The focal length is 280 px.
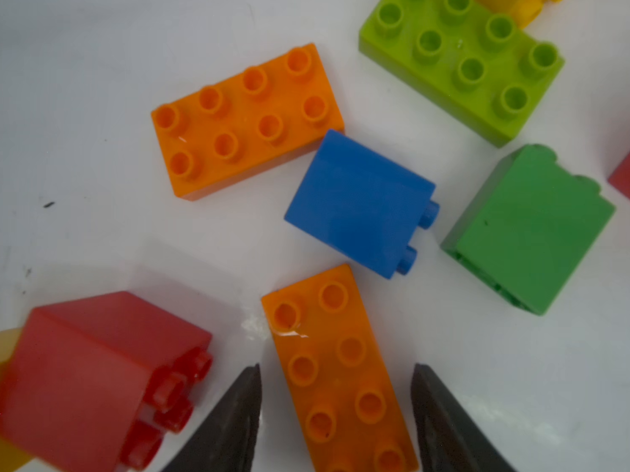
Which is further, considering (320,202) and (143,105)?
(143,105)

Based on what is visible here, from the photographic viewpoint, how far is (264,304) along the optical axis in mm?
96

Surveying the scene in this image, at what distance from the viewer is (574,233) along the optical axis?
7.7 centimetres

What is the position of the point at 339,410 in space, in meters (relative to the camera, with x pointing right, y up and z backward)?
(0.008, -0.050, -0.089)

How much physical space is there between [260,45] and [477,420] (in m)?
0.148

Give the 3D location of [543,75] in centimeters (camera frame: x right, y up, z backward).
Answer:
(7.3, 4.8, -8.3)

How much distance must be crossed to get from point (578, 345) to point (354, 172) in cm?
9.2

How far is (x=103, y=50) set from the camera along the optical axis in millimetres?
118

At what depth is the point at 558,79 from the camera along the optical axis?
9.3 cm

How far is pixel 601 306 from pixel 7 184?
0.732 ft

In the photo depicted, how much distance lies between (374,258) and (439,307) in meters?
0.032

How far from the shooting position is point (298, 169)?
105mm

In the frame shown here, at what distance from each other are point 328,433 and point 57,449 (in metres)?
0.071

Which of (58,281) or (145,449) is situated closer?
(145,449)

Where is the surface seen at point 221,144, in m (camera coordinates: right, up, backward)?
(-0.031, 0.029, -0.098)

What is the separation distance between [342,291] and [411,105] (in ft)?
0.221

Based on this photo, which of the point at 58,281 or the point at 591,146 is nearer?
the point at 591,146

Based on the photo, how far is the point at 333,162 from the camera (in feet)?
0.284

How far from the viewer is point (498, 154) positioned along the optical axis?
9.5cm

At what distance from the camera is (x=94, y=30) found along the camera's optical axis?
119mm

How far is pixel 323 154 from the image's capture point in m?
0.087
